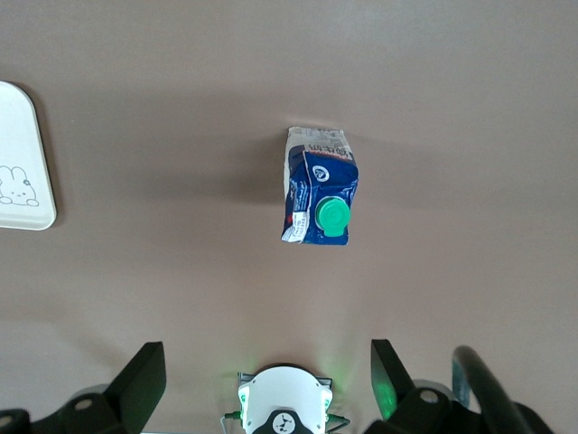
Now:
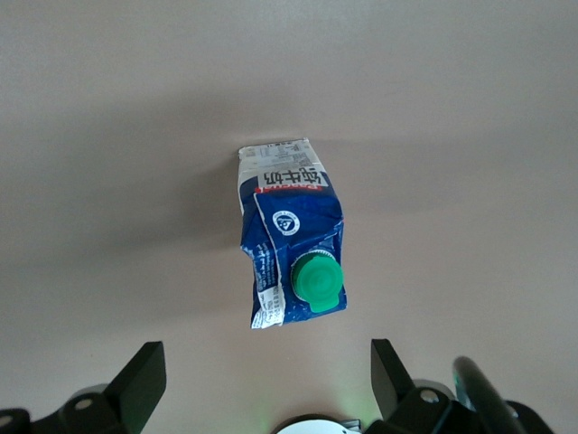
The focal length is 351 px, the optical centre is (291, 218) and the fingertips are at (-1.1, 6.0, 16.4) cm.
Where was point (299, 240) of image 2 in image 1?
[326, 185]
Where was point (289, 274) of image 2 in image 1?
[315, 207]
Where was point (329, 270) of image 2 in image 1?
[341, 210]
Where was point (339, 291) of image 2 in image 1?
[344, 226]
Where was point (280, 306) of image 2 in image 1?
[305, 226]
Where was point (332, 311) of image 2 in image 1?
[337, 242]
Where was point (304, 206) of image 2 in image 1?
[334, 166]
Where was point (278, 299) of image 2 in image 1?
[304, 221]
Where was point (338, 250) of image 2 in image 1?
[349, 201]
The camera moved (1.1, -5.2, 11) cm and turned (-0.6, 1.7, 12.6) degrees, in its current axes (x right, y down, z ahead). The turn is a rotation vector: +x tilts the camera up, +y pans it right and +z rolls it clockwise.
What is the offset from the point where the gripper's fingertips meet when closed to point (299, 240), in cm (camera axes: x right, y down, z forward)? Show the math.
Match in image 1: (326, 185)
Lens distortion: small
Corrected for the turn = (326, 185) rotated by (0.6, -1.7, -12.6) degrees = (307, 176)
Parallax in y = 176 − 240 = -64 px
Pixels from centre = 176 − 218 = -42 px
Depth = (focal length × move down − pixels from centre × move ahead) / parallax = (351 × (-5.2) − (-42) × 11) / (-64) = (-1825.2 − (-462)) / (-64) = -1363.2 / (-64) = 21.3 cm
Right of the camera = (x − centre x) × depth / focal length = (299 − 291) × 21.3 / 351 = 0.5 cm
Down from the camera = (y − centre y) × depth / focal length = (240 − 218) × 21.3 / 351 = 1.3 cm
Offset = (right, down, depth) − fingertips = (0.5, 1.3, 21.3) − (-1.1, 6.0, 16.4) = (1.6, -4.7, 4.9) cm
Is that point where the fingertips would close? no
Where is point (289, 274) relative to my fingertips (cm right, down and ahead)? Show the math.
Match in image 1: (315, 207)
Lens distortion: small
Corrected for the turn = (315, 207) rotated by (0.6, -1.7, -12.6) degrees = (301, 200)
Parallax in y = 200 − 274 = -74 px
Pixels from centre = 200 − 218 = -18 px
Depth = (focal length × move down − pixels from centre × move ahead) / parallax = (351 × (-5.2) − (-18) × 11) / (-74) = (-1825.2 − (-198)) / (-74) = -1627.2 / (-74) = 22.0 cm
Right of the camera = (x − centre x) × depth / focal length = (289 − 291) × 22.0 / 351 = -0.1 cm
Down from the camera = (y − centre y) × depth / focal length = (274 − 218) × 22.0 / 351 = 3.5 cm
Offset = (right, down, depth) − fingertips = (-0.1, 3.5, 22.0) − (-1.1, 6.0, 16.4) = (1.0, -2.5, 5.6) cm
Is that point where the fingertips would close? no
